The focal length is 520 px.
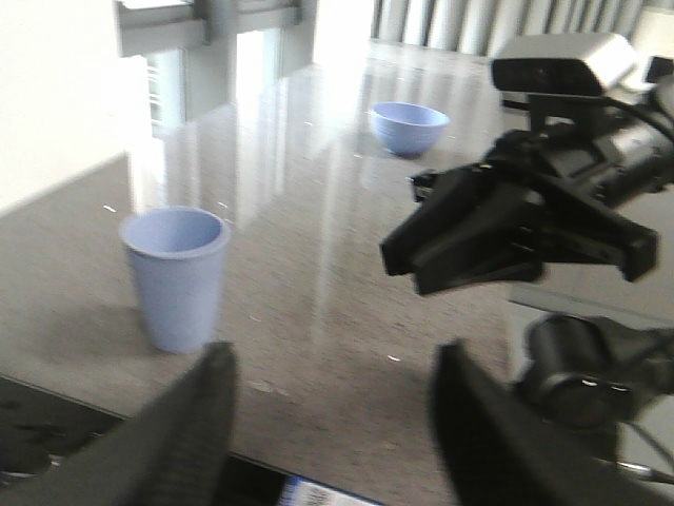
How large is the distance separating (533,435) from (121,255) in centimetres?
56.1

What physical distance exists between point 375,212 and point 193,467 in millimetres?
663

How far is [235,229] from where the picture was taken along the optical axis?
25.65 inches

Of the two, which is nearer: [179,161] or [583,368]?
[583,368]

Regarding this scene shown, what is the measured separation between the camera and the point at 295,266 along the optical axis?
593 millimetres

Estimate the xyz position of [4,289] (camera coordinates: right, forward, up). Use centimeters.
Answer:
(-31.9, 50.3, -5.5)

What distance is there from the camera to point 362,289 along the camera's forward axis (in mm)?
567

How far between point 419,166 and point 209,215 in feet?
1.779

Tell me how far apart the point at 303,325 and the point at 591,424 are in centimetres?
25.3

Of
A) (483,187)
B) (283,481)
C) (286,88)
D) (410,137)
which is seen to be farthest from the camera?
(286,88)

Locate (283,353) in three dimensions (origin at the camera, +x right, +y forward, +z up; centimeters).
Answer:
(-4.8, 46.3, -10.9)

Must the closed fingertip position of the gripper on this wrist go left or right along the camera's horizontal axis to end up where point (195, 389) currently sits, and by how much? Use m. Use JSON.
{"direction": "left", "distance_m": 0.024}

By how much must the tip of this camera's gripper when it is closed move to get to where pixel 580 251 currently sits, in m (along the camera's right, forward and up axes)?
(0.124, 0.150, 0.023)

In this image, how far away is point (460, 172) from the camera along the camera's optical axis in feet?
1.041

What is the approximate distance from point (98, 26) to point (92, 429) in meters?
0.531

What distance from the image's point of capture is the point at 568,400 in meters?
0.367

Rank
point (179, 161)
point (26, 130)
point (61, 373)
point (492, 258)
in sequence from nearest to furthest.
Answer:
1. point (492, 258)
2. point (61, 373)
3. point (26, 130)
4. point (179, 161)

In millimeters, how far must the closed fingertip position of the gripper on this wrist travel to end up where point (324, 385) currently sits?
334

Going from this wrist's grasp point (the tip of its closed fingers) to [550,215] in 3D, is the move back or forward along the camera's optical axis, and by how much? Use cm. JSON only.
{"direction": "forward", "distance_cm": 15.5}

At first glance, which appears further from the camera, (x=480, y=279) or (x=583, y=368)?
(x=583, y=368)

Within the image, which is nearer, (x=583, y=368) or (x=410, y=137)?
(x=583, y=368)

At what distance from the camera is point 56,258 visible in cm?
55.4

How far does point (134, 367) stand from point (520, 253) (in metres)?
0.325

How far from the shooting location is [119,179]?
722mm

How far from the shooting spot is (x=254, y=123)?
101.8 centimetres

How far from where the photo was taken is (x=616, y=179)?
29.3 centimetres

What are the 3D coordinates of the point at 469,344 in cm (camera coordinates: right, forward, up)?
(12.8, 50.8, -10.9)
